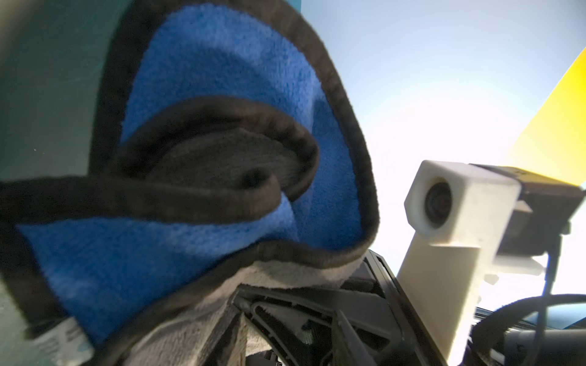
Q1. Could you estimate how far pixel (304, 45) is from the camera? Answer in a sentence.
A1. I'd estimate 0.061 m.

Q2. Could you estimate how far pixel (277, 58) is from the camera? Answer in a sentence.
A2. I'd estimate 0.061 m.

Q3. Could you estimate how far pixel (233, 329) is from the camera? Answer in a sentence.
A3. I'd estimate 0.077 m.

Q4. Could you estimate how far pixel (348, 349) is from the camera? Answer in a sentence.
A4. I'd estimate 0.069 m.

